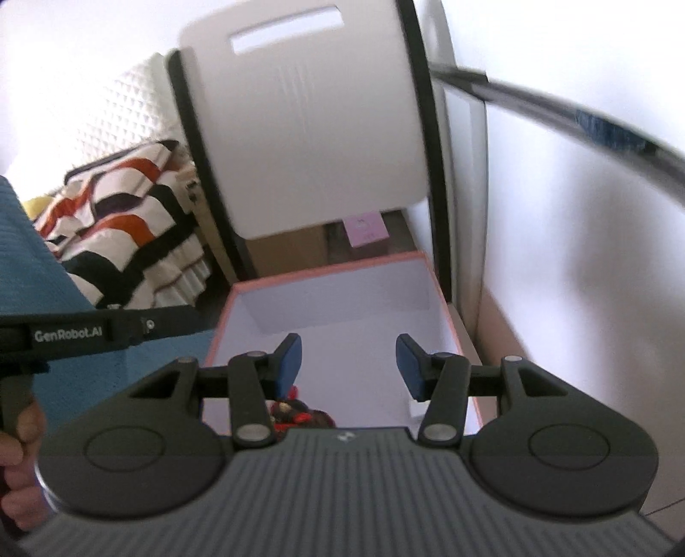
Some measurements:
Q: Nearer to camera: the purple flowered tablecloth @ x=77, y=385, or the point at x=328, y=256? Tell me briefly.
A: There isn't a purple flowered tablecloth in this view.
Q: The point at x=181, y=88 is how far from the camera? Use a full sentence.
A: Relative to the camera, the point at x=181, y=88 sits at a depth of 348 mm.
Q: At what distance from the camera does the pink-rimmed box @ x=326, y=271 appear? Tell me briefly.
A: The pink-rimmed box @ x=326, y=271 is at a depth of 494 mm.
Q: From the camera, how far is the point at x=404, y=93? Use a full sentence.
A: The point at x=404, y=93 lies at roughly 377 mm from the camera.
